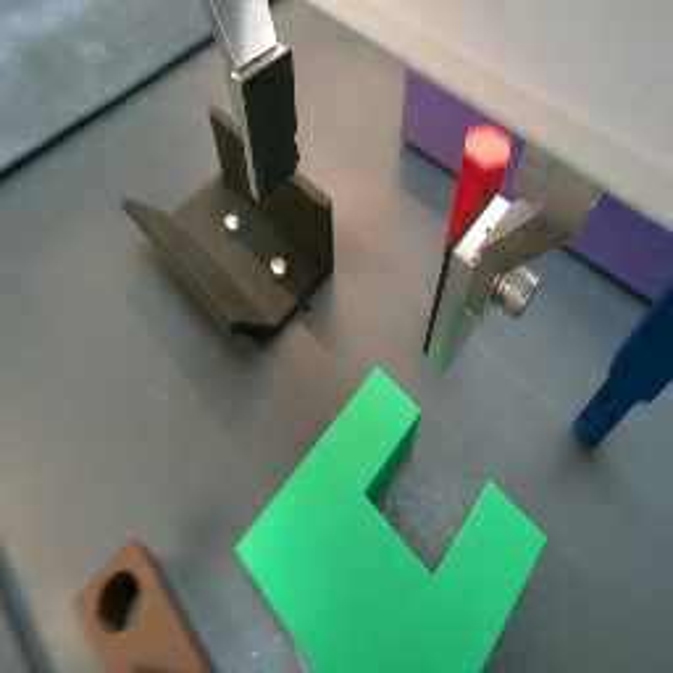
Prompt: Find the distance between point (285, 603) and the camera.
Response: Approximately 17.5 centimetres.

Prompt: Point (406, 471) or point (348, 269), which one's closer?
Response: Point (406, 471), I think.

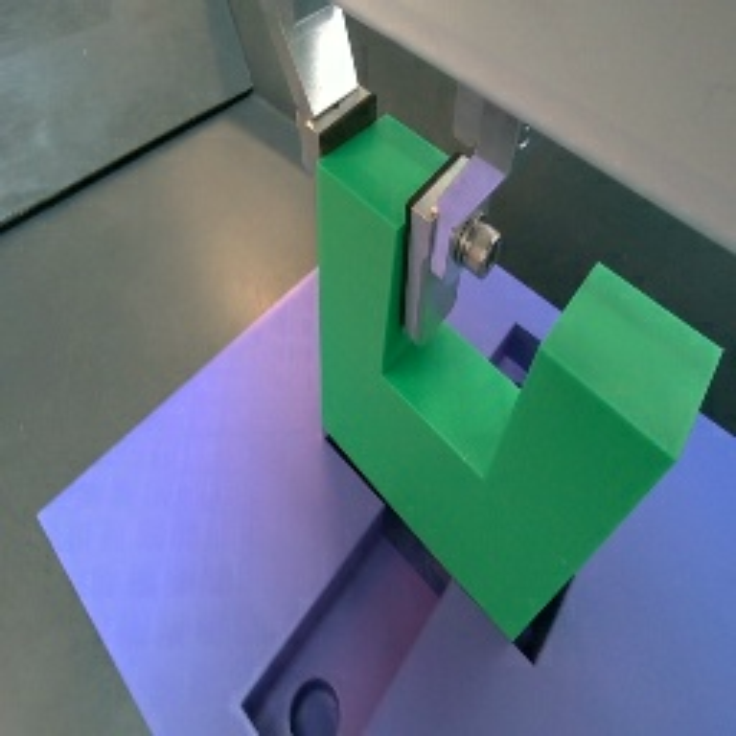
Prompt: Find the distance between point (231, 697) and the camera.
Response: Approximately 14.9 centimetres.

Prompt: Point (596, 44) or point (329, 507), which one's closer?
Response: Point (596, 44), I think.

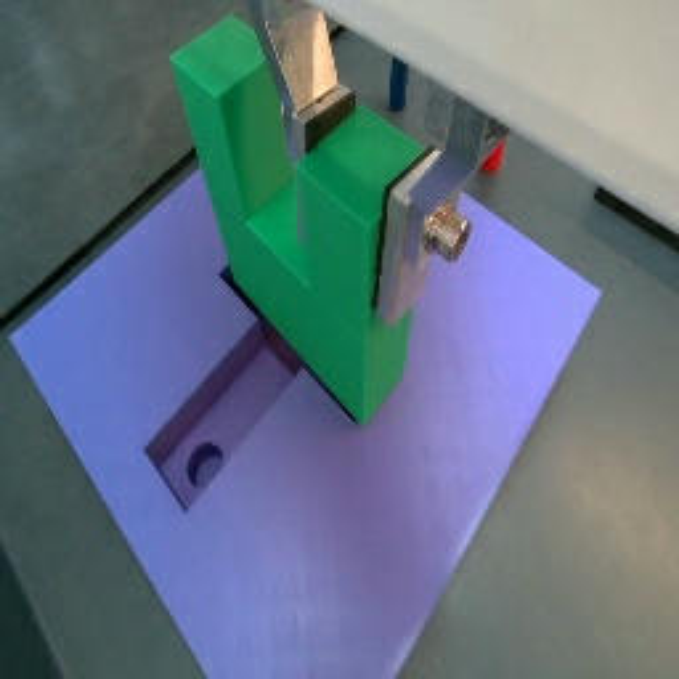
Prompt: Find the distance between point (423, 152) and the camera.
Response: Approximately 12.6 centimetres.

Prompt: Point (332, 489) or point (603, 423), which one's closer?
Response: Point (332, 489), I think.

